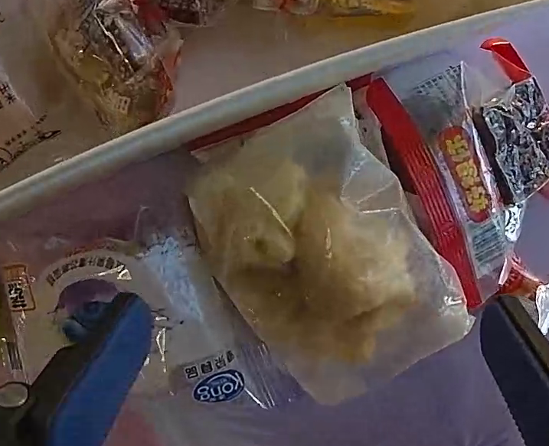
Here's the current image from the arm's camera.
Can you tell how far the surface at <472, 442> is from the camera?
Depth: 7.8 inches.
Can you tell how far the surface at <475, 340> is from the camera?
Roughly 7.5 inches from the viewpoint.
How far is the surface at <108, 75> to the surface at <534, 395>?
Somewhere around 5.3 inches.
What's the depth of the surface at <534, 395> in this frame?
3.1 inches.
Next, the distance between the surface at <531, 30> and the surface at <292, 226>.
Roughly 5.8 inches in a straight line.
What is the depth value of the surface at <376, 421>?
It's about 7.6 inches away.
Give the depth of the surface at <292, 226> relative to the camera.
About 5.3 inches from the camera.
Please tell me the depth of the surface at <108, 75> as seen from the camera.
Depth: 4.9 inches.
